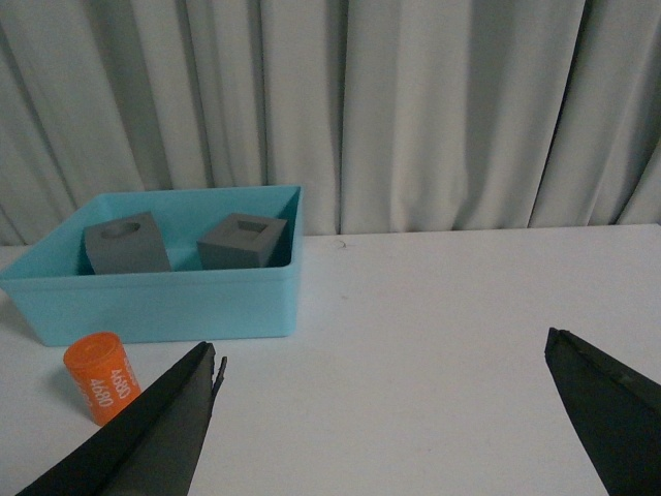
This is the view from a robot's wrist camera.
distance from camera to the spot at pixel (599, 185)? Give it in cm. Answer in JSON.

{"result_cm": 65.4}

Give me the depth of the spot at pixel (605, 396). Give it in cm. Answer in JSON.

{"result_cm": 8.1}

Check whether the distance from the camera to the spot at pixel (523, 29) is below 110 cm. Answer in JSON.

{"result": true}

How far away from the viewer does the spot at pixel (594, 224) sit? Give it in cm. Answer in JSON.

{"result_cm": 71.7}

